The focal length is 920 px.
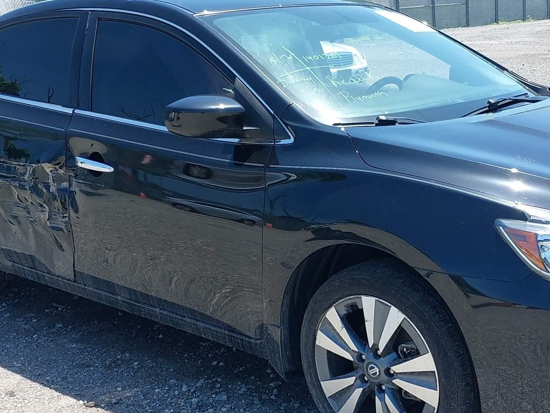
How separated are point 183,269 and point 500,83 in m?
1.81

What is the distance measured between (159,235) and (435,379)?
149 cm

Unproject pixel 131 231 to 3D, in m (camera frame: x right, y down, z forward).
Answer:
(-0.66, 0.11, 4.24)

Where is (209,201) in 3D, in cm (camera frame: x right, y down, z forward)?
(-27, -2, 387)

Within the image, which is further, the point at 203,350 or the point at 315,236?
the point at 203,350

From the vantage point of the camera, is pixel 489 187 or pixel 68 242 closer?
pixel 489 187

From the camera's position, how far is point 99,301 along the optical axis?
15.1 ft

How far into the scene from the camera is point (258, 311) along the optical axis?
377cm

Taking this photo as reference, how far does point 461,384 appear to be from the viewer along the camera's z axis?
3.15 meters

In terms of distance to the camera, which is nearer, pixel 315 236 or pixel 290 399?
pixel 315 236

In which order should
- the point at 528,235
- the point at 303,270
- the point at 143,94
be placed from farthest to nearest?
the point at 143,94, the point at 303,270, the point at 528,235

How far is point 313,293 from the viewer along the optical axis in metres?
3.66

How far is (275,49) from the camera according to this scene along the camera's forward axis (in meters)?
4.08

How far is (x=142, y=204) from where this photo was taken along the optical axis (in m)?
4.15

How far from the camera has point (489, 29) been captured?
116 feet

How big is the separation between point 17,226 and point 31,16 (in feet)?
3.79

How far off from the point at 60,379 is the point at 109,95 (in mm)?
1400

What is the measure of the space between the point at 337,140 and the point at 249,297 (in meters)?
0.76

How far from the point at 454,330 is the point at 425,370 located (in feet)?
0.63

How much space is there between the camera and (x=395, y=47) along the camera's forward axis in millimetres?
4441

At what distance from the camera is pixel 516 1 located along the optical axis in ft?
134

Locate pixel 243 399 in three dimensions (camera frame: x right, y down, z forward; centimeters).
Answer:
(-14, 87, 416)

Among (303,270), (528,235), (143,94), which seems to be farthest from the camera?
(143,94)
